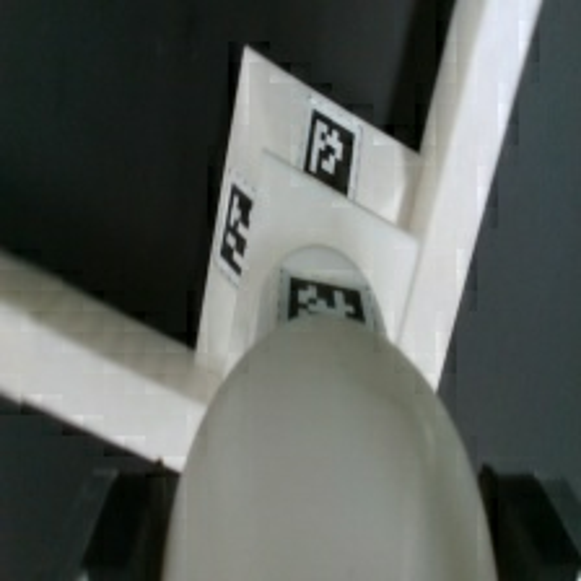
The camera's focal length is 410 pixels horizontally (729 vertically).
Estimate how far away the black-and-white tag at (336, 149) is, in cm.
18.1
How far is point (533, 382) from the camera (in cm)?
21.8
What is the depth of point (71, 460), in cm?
21.3
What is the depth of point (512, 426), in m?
0.222
